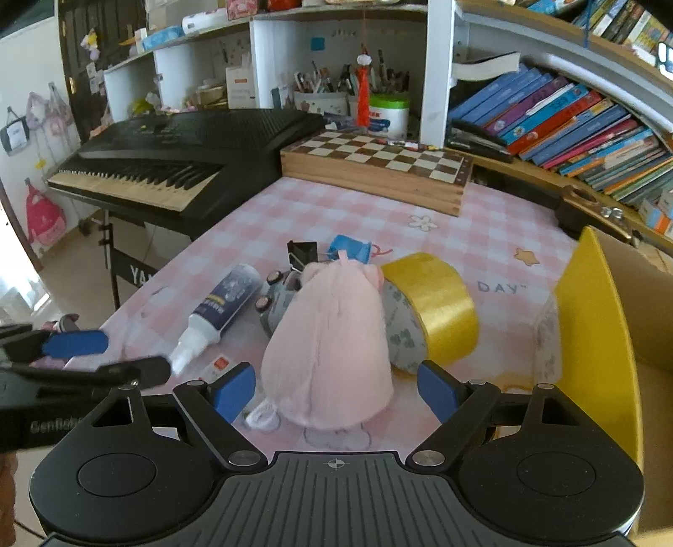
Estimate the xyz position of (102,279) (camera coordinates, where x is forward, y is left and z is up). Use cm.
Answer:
(137.1, 129.8, 6.4)

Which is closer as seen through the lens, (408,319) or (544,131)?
(408,319)

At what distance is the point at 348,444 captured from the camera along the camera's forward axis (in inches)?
7.64

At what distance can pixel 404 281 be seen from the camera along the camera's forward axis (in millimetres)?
191

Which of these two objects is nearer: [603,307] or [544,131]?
[603,307]

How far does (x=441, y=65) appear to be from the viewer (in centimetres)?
38.0

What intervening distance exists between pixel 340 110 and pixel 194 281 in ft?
1.88

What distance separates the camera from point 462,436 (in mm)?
61

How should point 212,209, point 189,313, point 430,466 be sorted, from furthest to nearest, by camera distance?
point 212,209
point 189,313
point 430,466

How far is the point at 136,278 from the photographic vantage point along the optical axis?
3.124ft

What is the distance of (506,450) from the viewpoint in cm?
5.4

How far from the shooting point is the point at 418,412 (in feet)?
0.69

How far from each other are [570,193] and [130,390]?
53.8 centimetres

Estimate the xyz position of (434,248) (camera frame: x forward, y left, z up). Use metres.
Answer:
(0.347, -0.110, 0.048)

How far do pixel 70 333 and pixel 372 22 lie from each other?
86.6 centimetres

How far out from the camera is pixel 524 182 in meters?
0.46

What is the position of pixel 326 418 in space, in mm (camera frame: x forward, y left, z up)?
(166, 7, -72)

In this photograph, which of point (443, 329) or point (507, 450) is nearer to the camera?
point (507, 450)

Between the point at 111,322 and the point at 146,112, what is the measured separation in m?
0.99

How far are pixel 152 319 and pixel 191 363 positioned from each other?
77 millimetres

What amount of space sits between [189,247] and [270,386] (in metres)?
0.26

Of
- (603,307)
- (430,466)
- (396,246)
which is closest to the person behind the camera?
(430,466)

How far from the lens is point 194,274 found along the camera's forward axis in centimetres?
31.8
